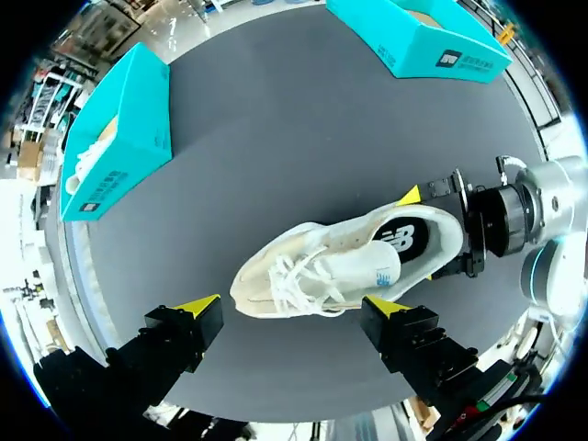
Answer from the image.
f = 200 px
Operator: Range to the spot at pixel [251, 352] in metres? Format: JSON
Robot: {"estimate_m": 0.290}
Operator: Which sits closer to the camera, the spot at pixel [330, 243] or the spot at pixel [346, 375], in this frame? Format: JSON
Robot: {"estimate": "spot at pixel [330, 243]"}
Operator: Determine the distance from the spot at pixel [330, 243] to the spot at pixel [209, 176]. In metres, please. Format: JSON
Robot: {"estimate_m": 0.219}
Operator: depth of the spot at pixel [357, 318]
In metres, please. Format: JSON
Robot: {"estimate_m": 0.263}
